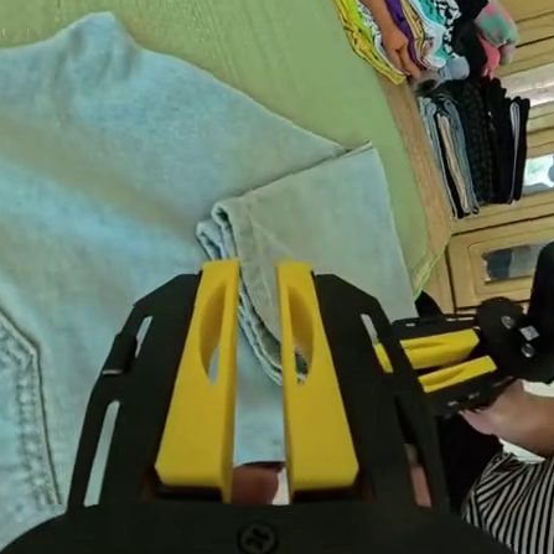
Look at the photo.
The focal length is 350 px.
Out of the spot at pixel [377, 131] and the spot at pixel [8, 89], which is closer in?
spot at pixel [8, 89]
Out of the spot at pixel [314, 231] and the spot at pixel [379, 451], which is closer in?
spot at pixel [379, 451]
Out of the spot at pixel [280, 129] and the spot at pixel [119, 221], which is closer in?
spot at pixel [119, 221]
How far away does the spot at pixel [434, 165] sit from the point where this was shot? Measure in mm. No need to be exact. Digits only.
1136
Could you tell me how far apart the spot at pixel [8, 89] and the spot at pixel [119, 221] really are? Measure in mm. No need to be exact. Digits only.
116
